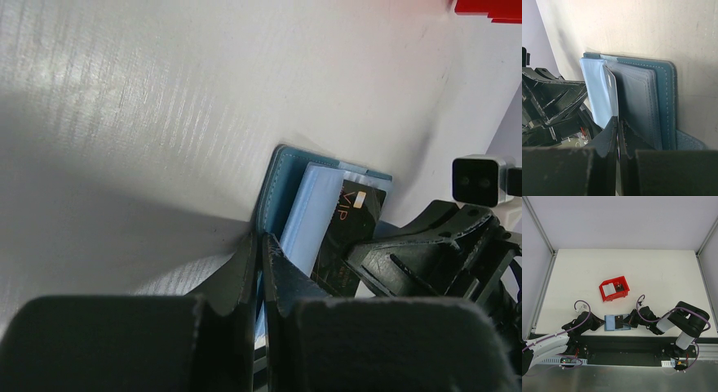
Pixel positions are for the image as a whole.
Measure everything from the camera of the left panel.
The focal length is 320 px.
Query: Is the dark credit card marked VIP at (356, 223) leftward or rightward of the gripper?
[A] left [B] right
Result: B
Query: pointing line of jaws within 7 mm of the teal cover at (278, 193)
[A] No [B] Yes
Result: A
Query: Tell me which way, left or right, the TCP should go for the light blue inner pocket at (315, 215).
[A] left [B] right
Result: B
